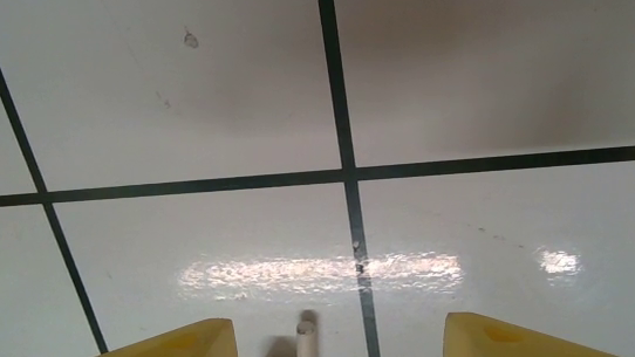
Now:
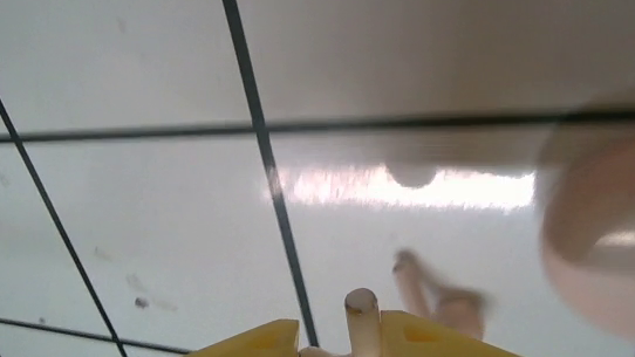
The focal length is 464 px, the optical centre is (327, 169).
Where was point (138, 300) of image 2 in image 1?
out of view
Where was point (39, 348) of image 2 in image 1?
out of view
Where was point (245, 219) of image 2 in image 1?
out of view
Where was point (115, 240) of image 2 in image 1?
out of view
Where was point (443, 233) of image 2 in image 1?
out of view
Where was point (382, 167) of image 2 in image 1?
out of view
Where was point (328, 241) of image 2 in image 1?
out of view
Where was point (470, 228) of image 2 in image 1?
out of view
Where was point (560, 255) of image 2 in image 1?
out of view
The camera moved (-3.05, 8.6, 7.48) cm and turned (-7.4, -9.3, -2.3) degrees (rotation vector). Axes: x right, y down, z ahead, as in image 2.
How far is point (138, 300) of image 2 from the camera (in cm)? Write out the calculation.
Match in image 1: out of view, so can't triangulate
Depth ≈ 18.7 cm
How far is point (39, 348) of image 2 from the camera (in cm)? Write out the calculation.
Match in image 1: out of view, so can't triangulate
Depth ≈ 23.6 cm
